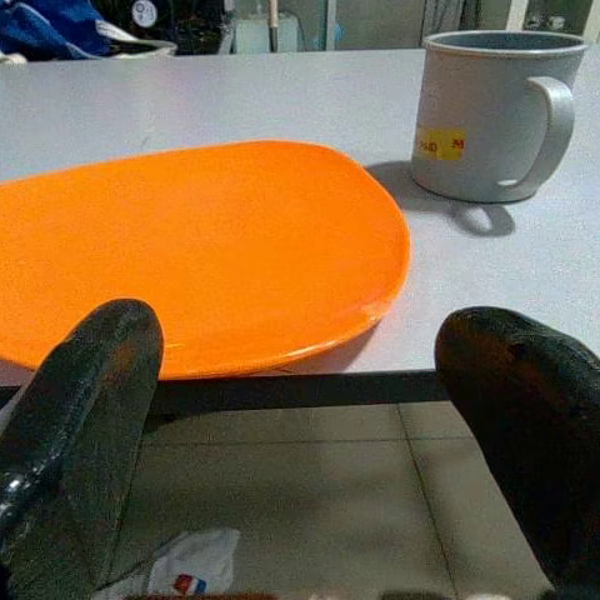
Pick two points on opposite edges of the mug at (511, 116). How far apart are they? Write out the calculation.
Actual size ~ 8.4 cm
Opposite edges: (418, 106), (574, 124)
Apparent size = sqrt((574 - 418)**2 + (124 - 106)**2) = 157 px
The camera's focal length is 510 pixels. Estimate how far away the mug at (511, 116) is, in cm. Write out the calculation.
Depth = focal length * actual size / apparent size = 510 * 8.4 / 157 = 27.3 cm
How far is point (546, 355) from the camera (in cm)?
7.3
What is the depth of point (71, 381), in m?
0.07
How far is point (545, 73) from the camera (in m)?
0.25
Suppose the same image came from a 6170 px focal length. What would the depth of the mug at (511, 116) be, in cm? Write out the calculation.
Depth = focal length * actual size / apparent size = 6170 * 8.4 / 157 = 330.1 cm
